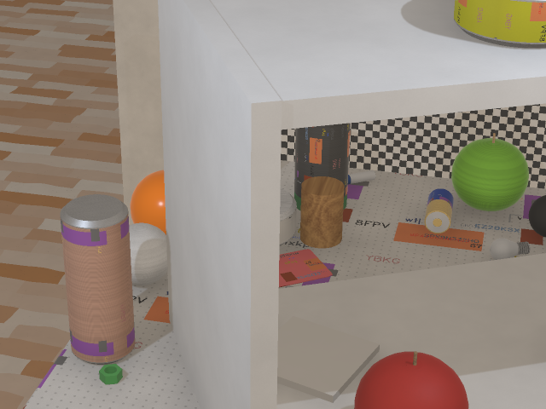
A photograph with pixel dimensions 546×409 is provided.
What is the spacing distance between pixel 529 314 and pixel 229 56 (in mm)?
437

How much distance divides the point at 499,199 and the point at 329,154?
0.580 ft

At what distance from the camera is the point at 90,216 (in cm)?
89.7

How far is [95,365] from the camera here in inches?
37.39

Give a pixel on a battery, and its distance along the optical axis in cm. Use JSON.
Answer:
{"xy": [438, 210], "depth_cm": 114.3}

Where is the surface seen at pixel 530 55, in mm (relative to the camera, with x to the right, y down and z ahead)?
(153, -89, 691)

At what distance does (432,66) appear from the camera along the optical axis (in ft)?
2.206

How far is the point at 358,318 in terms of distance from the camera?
98.7 cm

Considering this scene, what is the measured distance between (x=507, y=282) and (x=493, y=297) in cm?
3.1

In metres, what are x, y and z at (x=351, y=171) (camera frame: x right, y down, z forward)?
(0.087, -0.036, 1.279)

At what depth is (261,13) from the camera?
2.481 ft

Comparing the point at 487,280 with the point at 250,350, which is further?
the point at 487,280

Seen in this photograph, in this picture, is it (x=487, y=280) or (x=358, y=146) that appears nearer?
(x=487, y=280)

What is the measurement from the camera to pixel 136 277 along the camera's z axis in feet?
3.398

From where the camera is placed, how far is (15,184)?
311.8 cm

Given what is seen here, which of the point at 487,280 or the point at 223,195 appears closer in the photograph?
the point at 223,195

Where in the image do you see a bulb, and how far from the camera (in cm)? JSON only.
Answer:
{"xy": [508, 249], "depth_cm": 109.3}

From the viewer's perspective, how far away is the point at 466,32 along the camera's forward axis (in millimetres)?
723

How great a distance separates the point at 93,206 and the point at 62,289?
1.781 metres
